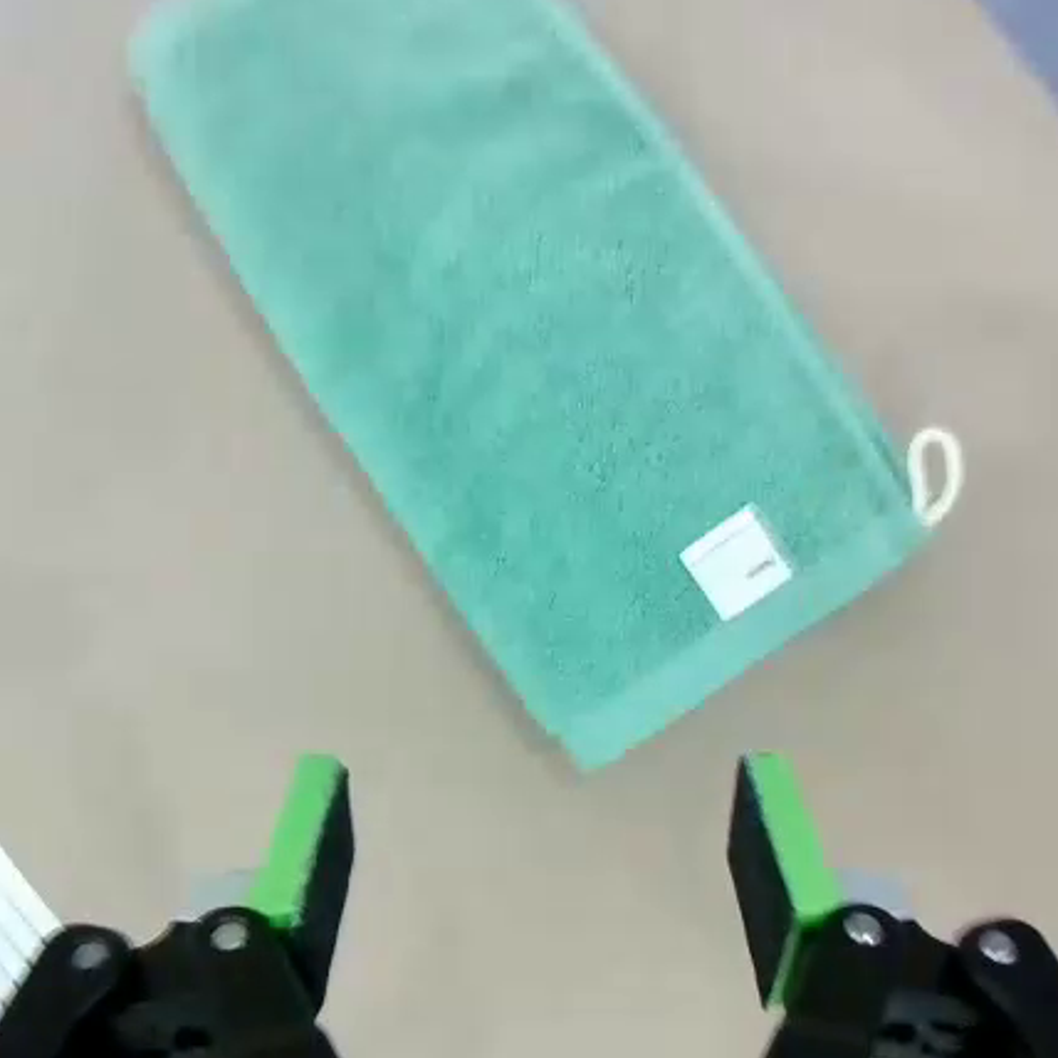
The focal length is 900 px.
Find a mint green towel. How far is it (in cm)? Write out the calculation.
Pixel: (569, 379)
Endpoints: (329, 422), (693, 174)
Size in the image = √((693 - 329)² + (422 - 174)²) = 440 px
Real size ≈ 17.0 cm
Depth = focal length × real size / size in the image = 900 × 17.0 / 440 = 34.8 cm
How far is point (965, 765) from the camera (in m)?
0.331
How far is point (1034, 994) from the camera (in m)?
0.082
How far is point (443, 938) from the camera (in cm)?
36.1
